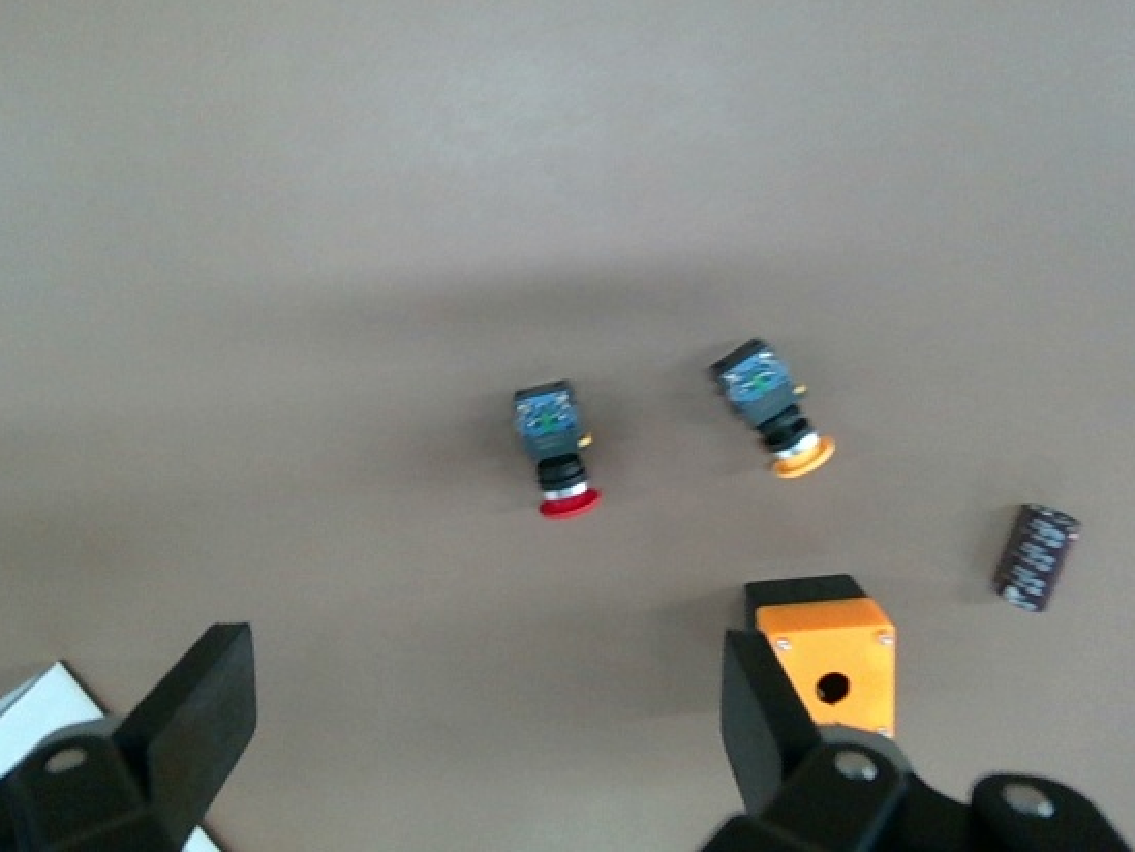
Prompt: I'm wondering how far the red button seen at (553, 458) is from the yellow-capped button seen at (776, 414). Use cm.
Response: 13.4

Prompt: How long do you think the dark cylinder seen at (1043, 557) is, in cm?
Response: 6.7

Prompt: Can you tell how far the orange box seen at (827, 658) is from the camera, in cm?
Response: 46.5

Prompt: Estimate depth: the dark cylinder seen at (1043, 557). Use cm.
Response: 49.1

